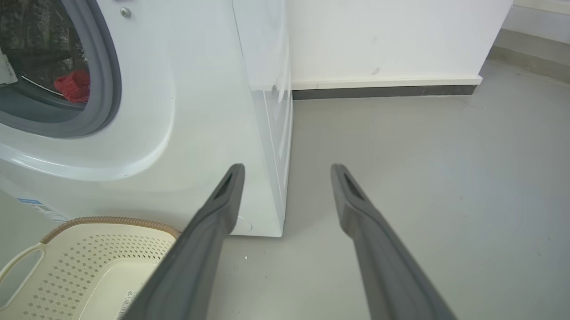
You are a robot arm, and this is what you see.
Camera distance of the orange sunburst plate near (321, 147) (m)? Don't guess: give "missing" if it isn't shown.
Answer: missing
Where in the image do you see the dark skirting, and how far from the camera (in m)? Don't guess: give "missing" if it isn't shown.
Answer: (382, 91), 0.836m
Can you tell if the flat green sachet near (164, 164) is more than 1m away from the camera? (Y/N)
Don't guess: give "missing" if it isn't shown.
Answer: missing
